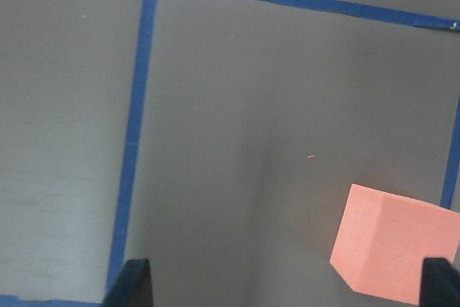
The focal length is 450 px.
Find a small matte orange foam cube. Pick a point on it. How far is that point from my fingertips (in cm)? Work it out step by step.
Where the fingertips would meet: at (284, 271), depth ≈ 15.9 cm
Small matte orange foam cube: at (390, 231), depth ≈ 28.3 cm
Forward = object depth − fingertip depth = 28.3 − 15.9 = 12.4 cm
Right of the fingertips ≈ 7.6 cm
Down from the fingertips ≈ 0.5 cm
Total distance = √(forward² + right² + down²) = √(12.4² + 7.6² + 0.5²) = 14.6 cm
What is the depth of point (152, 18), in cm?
31.7
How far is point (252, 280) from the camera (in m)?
0.336
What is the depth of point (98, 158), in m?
0.320
